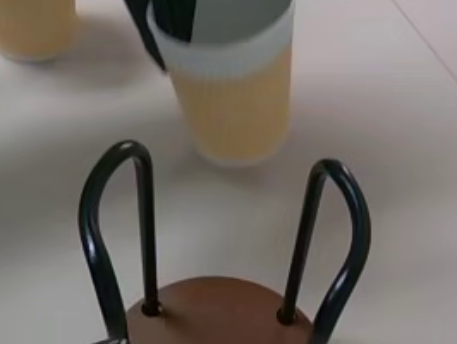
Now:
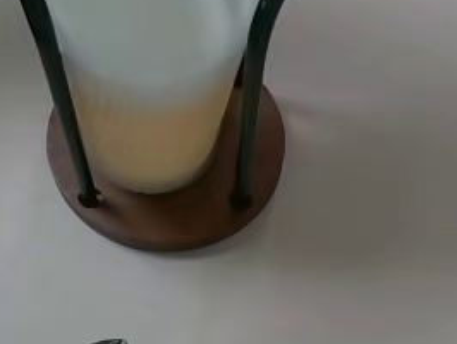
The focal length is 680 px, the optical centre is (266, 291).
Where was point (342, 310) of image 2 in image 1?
out of view
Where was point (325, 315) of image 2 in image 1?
out of view
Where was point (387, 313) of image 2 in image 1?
out of view
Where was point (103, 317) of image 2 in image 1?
out of view
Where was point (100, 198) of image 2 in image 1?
out of view
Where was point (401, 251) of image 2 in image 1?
out of view
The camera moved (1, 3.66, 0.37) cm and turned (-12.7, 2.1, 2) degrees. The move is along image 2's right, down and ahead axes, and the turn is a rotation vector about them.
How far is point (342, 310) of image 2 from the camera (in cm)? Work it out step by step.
Match in image 1: out of view, so can't triangulate
Estimated depth ≈ 28.8 cm
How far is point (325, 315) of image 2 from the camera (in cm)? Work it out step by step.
Match in image 1: out of view, so can't triangulate
Estimated depth ≈ 28.6 cm
